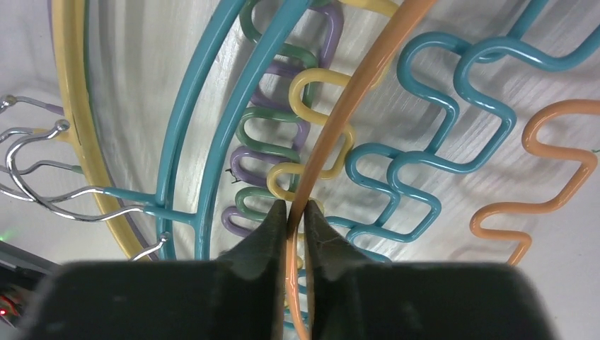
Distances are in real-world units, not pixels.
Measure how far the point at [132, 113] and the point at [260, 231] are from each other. Around 110 mm.
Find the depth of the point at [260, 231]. Around 102 mm.
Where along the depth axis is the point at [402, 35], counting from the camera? Around 91 mm.
